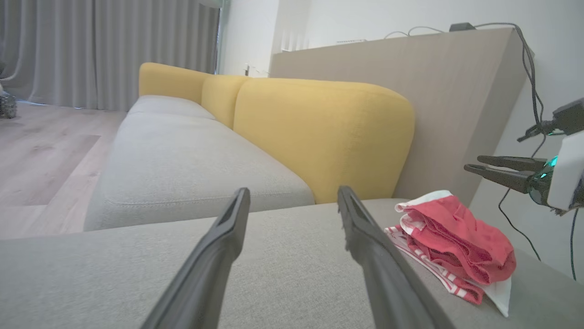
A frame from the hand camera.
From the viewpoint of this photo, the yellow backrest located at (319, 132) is 74.3 cm away.
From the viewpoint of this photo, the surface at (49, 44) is 239.7 cm away.
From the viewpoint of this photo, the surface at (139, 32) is 278.5 cm away.
